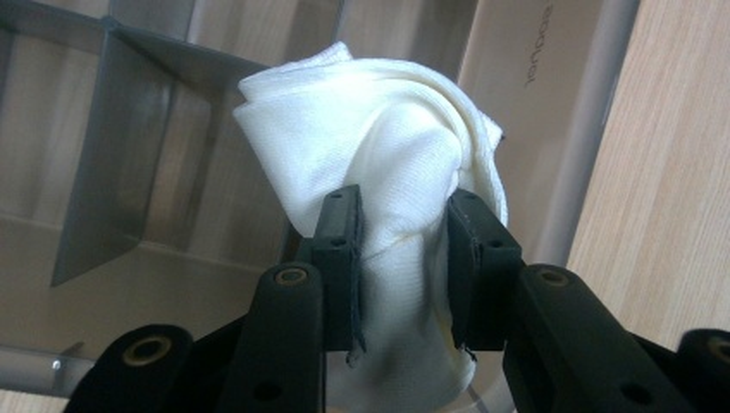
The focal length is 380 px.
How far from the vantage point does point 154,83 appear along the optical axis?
0.132 metres

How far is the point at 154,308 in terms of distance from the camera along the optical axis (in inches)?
4.22

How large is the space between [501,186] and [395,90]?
0.037m

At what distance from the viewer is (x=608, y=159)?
0.176m

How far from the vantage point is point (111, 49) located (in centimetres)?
10.2

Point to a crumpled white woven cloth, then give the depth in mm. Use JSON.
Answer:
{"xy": [379, 147], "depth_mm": 97}

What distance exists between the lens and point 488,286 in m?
0.076

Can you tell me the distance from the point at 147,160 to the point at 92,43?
0.139ft

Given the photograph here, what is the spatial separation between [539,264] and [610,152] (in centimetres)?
12.9

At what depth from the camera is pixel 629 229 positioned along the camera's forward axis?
0.592ft

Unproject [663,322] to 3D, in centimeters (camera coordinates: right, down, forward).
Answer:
(15.1, 5.9, 18.8)

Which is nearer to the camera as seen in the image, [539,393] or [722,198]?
[539,393]

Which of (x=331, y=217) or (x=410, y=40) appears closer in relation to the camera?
(x=331, y=217)

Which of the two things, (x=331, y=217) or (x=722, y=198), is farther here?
(x=722, y=198)

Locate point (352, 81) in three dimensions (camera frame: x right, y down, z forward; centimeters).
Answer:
(-0.3, -3.2, 9.5)

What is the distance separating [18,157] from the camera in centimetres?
14.4

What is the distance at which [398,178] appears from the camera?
9.1cm
